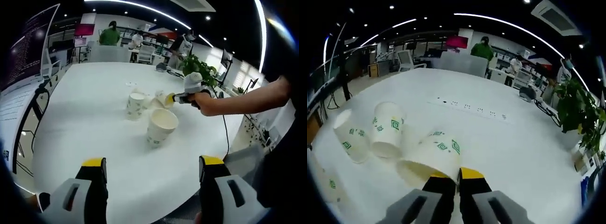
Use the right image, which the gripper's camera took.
I wonder if the tipped paper cup at column 432, row 154 is further away from the camera than the point at column 383, row 126. No
is the camera less than 0.3 metres away from the point at column 492, row 188 Yes
How do the point at column 428, row 61 and the point at column 493, row 61 compare, which is closer to the camera? Tell me briefly. Pretty sure it's the point at column 493, row 61.
Is the distance from the camera to the point at column 499, row 125 smaller than the distance from the camera to the point at column 464, row 157? No
Estimate the distance from the camera to the point at column 450, row 176. Report lengths in m. Answer in a sentence. The camera is 0.08 metres from the point at column 450, row 176.
Roughly how far is the point at column 383, row 126 from the tipped paper cup at column 432, row 154 in the actual scene, in m? Tell me briefly. Looks like 0.10 metres.
